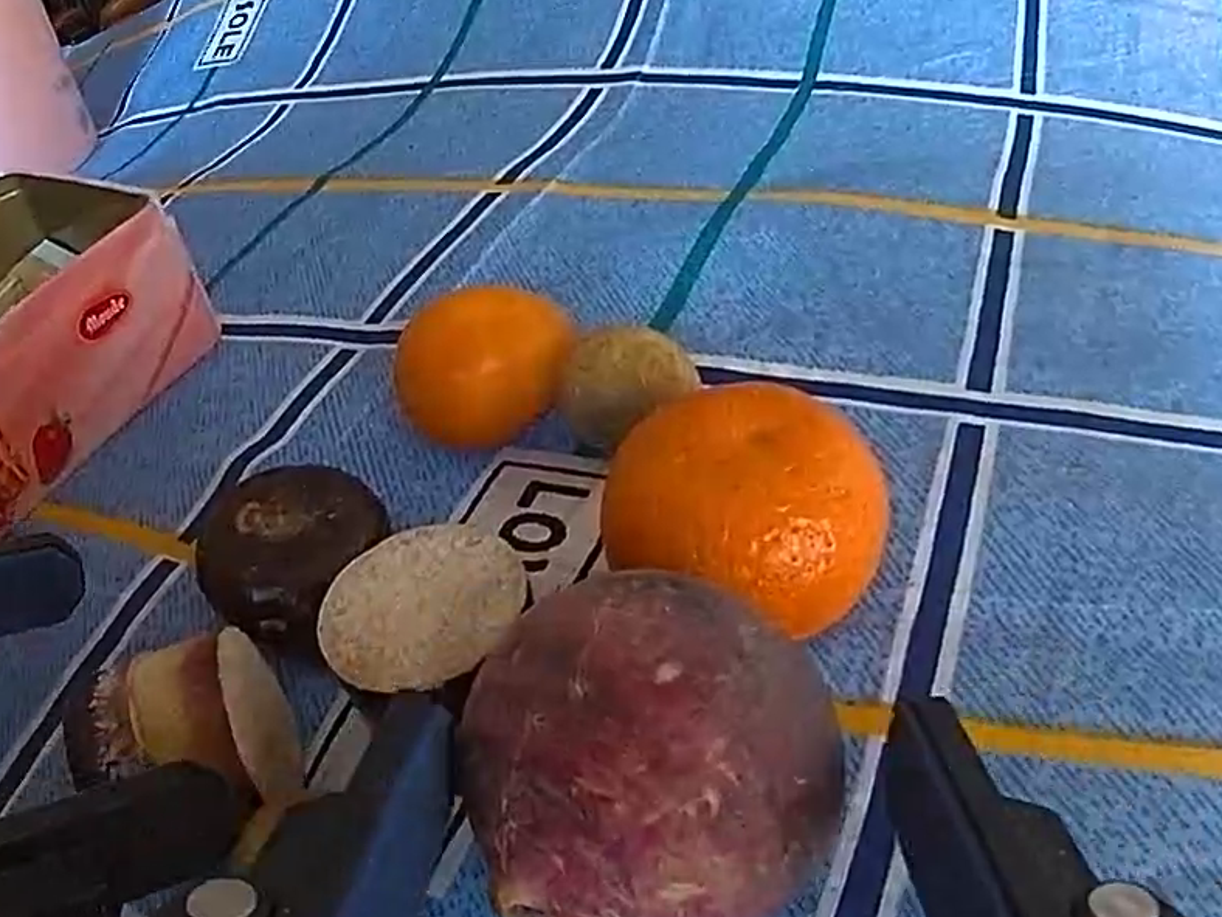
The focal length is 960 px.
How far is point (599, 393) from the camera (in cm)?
18.8
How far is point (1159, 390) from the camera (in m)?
0.189
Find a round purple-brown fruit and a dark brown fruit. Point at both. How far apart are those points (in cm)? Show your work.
Round purple-brown fruit: pixel (648, 742), depth ≈ 10.0 cm
Dark brown fruit: pixel (278, 539), depth ≈ 16.3 cm
Difference across the image ≈ 7.0 cm
Depth difference = 16.3 - 10.0 = 6.3 cm
Straight-line distance = √(difference across the image² + depth difference²) = √(7.0² + 6.3²) = 9.4 cm
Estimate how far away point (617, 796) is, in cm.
9.9
